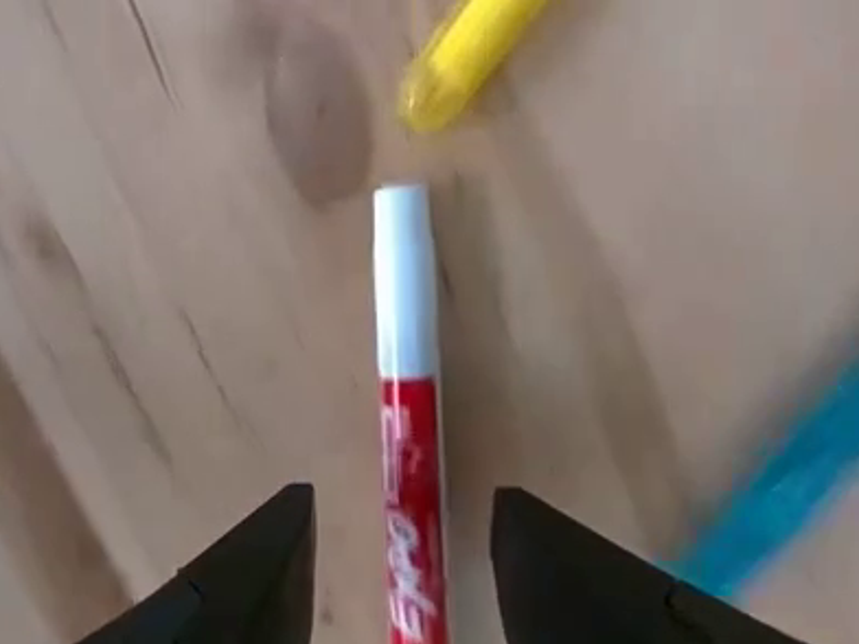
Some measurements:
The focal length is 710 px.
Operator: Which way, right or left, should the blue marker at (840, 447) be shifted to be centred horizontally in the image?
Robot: left
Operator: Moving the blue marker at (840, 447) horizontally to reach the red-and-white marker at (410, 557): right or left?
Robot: left
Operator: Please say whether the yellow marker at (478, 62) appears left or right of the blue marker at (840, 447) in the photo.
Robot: left
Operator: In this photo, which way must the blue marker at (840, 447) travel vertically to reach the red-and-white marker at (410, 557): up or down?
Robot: down
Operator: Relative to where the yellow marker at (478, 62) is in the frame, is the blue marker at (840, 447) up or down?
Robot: down
